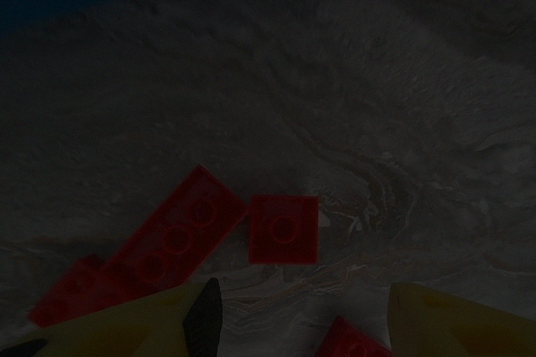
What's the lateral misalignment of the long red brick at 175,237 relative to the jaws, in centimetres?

5.7 centimetres left

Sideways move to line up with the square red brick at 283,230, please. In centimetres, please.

0.8 centimetres left

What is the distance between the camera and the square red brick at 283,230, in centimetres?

18.2 centimetres

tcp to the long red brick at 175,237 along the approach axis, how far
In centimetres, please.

7.2 centimetres

